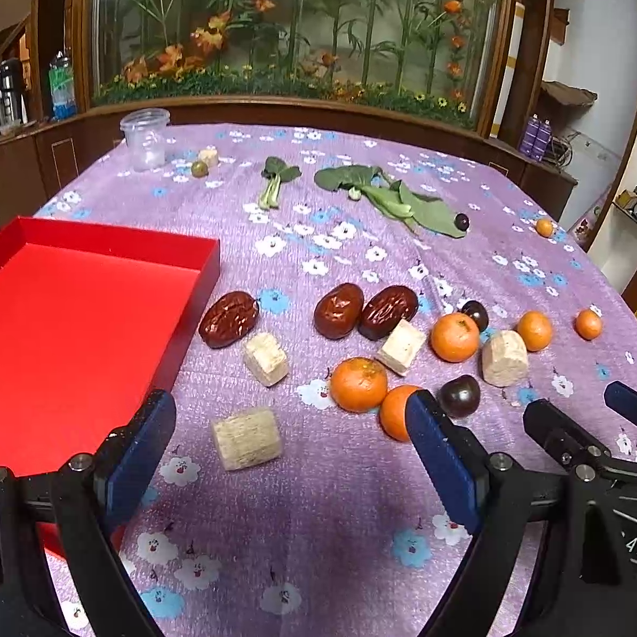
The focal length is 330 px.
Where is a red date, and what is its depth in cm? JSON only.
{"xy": [229, 319], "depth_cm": 20.8}
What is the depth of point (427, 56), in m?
1.05
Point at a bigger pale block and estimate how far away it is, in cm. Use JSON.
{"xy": [504, 358], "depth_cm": 18.8}
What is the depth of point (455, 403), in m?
0.18
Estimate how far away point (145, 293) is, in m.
0.24
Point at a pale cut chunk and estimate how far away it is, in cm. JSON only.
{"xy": [246, 437], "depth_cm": 14.5}
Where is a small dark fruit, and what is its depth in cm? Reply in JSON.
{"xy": [461, 221], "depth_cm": 37.4}
